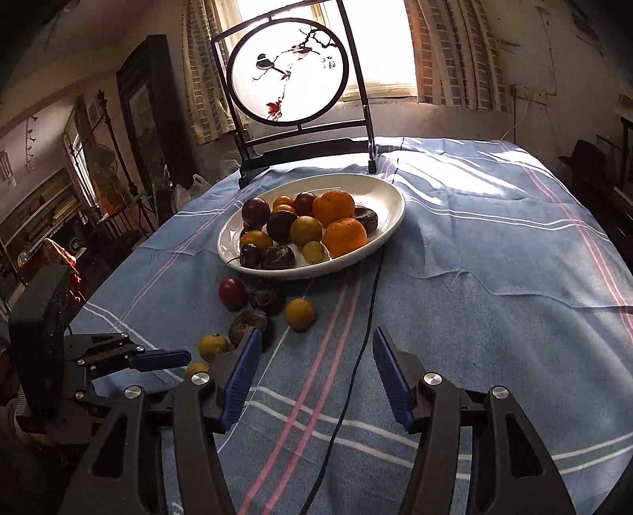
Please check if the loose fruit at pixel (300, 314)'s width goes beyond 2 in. No.
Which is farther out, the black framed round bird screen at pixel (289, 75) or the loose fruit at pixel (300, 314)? The black framed round bird screen.
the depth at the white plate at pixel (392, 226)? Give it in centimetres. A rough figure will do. 24 cm.
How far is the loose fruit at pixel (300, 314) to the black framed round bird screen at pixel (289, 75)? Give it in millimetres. 554 mm.
